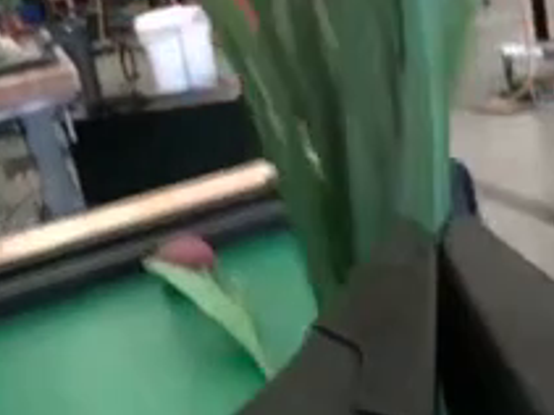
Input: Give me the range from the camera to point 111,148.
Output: 259.8 cm.
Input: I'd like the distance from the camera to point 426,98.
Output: 11.2 cm.
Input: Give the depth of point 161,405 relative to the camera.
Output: 43.1 cm.
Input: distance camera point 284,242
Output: 59.2 cm.
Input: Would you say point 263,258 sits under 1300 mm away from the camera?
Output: Yes.
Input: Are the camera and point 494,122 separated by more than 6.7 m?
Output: No.
